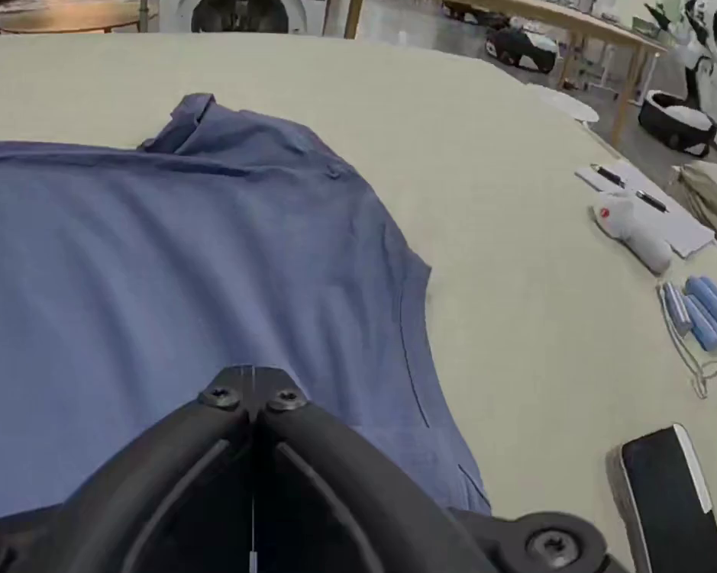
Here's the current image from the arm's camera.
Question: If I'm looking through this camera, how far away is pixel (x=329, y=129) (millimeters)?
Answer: I'd say 529 mm.

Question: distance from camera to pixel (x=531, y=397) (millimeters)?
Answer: Depth: 299 mm.

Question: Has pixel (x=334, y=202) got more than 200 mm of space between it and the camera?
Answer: Yep

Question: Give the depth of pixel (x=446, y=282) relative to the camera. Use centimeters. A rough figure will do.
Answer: Depth: 37 cm.

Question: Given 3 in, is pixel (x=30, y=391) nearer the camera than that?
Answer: Nope

